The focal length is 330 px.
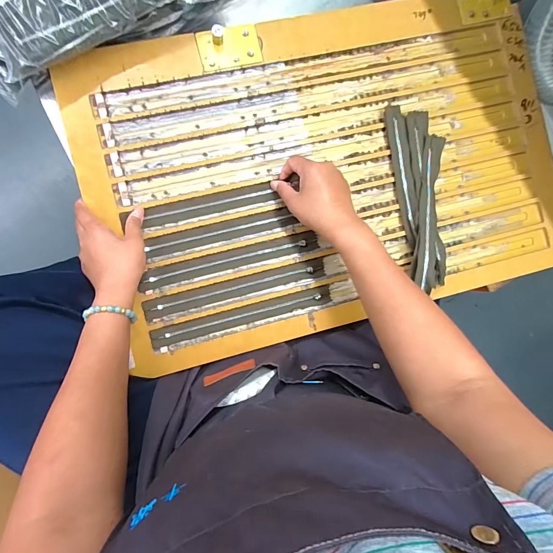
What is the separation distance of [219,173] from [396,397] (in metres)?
0.37

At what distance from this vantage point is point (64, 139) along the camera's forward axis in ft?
1.43

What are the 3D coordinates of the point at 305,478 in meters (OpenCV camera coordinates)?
(0.017, 0.122, 0.203)

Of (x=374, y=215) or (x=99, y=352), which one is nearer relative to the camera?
(x=99, y=352)

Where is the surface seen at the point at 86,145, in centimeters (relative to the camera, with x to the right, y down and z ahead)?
(-25.5, -17.6, 42.7)

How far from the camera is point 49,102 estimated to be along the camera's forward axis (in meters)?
0.44

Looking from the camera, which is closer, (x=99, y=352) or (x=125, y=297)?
(x=99, y=352)

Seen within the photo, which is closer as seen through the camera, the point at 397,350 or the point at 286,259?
the point at 397,350

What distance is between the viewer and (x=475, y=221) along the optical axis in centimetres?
51.4

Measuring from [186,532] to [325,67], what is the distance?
0.56 m

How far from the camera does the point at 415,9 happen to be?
0.50m

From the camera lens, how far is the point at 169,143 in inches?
17.74

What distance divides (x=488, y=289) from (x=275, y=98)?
965 millimetres

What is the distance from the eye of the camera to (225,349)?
1.486 ft

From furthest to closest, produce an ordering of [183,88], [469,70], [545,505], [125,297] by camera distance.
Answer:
[469,70] > [183,88] > [125,297] > [545,505]

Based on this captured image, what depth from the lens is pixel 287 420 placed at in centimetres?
27.8

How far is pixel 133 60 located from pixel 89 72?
0.201 ft

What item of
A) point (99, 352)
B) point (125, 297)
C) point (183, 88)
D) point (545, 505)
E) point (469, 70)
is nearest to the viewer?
point (545, 505)

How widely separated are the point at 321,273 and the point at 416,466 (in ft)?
0.99

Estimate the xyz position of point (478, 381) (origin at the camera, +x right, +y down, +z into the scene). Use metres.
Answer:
(0.190, 0.099, 0.319)

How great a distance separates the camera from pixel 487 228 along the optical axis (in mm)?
517

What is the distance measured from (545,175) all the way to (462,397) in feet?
1.37

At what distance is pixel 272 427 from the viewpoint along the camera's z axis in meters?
0.27
